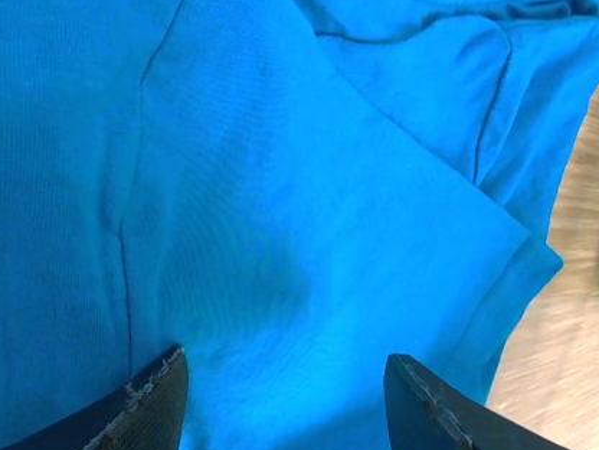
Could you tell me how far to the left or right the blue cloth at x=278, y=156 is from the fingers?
left: 0.2 centimeters
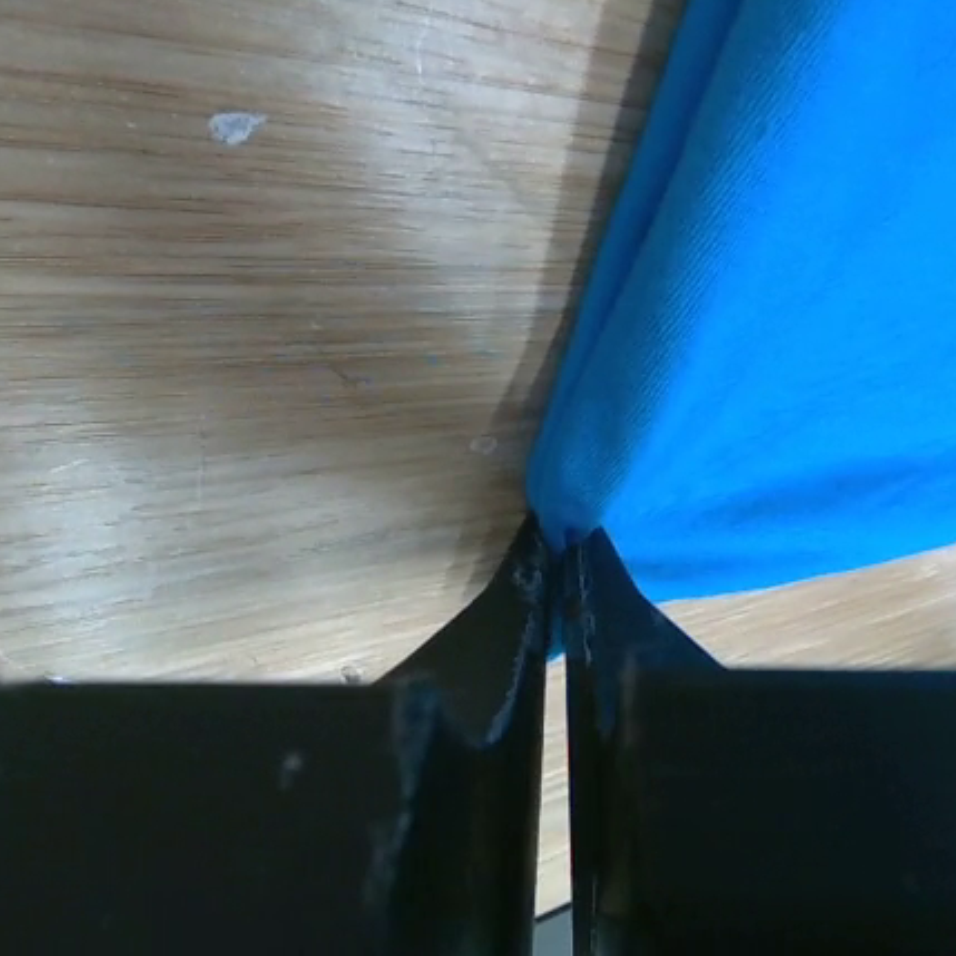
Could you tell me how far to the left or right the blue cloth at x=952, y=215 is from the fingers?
right: 6.1 centimeters
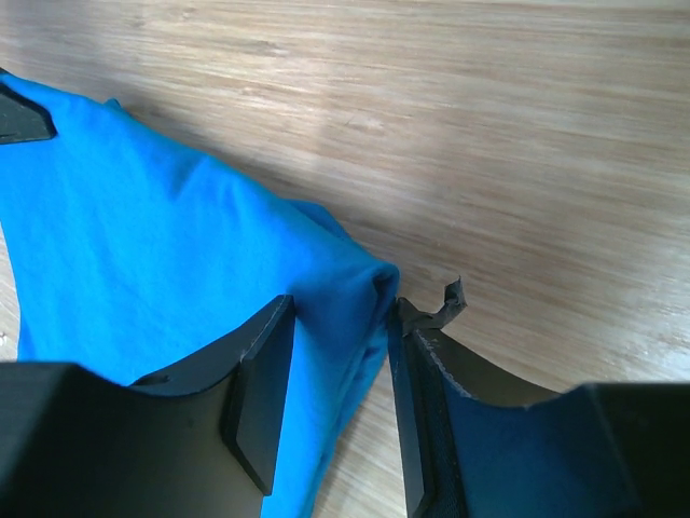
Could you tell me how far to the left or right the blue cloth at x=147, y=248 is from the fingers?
left: 9.1 centimeters
